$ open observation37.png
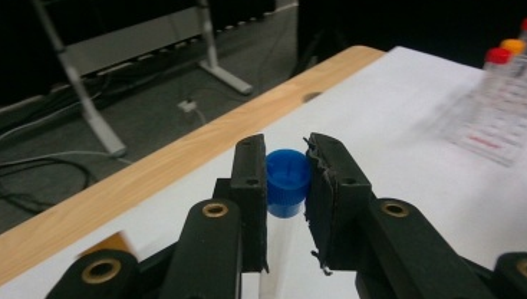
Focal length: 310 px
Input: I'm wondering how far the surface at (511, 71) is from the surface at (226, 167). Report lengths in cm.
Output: 40.6 centimetres
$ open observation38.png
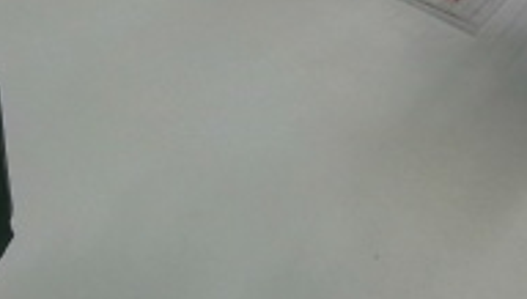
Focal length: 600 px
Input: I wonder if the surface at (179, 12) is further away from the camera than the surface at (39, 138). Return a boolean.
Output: True
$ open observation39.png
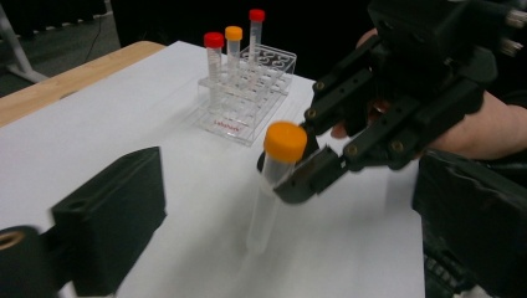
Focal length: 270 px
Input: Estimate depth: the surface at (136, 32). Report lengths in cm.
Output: 135.7 centimetres
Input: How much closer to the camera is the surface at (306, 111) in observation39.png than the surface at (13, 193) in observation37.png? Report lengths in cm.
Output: 108.0 centimetres
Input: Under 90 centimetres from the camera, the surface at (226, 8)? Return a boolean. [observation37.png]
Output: False
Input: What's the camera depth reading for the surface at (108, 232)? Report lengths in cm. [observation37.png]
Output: 34.2 centimetres
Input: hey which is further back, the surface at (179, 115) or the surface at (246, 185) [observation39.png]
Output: The surface at (179, 115)
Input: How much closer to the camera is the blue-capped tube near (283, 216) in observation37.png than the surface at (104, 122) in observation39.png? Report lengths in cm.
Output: 25.9 centimetres
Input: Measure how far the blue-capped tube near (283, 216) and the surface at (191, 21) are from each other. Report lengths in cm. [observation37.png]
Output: 182.7 centimetres
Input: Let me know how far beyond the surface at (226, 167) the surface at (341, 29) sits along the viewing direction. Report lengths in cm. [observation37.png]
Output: 112.2 centimetres
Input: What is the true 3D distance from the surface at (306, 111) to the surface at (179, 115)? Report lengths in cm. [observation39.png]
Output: 26.1 centimetres
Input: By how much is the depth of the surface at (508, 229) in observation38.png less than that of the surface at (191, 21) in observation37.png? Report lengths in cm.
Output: 142.4 centimetres
